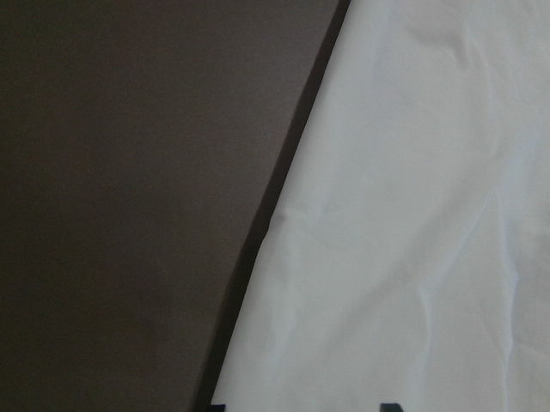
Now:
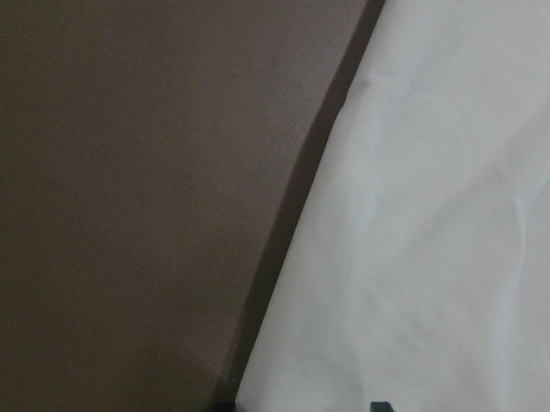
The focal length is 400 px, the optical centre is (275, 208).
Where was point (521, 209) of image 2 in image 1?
[425, 299]
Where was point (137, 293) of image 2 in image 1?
out of view
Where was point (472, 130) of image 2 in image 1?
[378, 238]
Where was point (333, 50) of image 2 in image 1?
[254, 194]
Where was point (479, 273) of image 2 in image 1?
[389, 362]
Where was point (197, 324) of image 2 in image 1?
out of view
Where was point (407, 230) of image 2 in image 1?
[324, 336]
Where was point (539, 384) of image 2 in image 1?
out of view
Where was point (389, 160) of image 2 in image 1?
[306, 279]
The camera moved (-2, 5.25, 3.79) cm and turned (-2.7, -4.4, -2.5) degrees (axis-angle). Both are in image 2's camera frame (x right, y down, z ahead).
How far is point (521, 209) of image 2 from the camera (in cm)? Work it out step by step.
In image 1: (425, 299)
Lens distortion: small
Without the rotation = (425, 299) rotated by (2.7, 4.4, 2.5) degrees = (456, 289)
Parallax in y = 289 - 209 = 80 px
Pixels from centre = 289 - 208 = 81 px
Depth = (focal length · move down - pixels from centre · move ahead) / parallax = (400 · 5.25 - 81 · 3.79) / 80 = (2100 - 306.99) / 80 = 1793.01 / 80 = 22.4 cm
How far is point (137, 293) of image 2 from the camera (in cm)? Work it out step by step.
In image 1: out of view, so can't triangulate
Estimated depth ≈ 13.4 cm
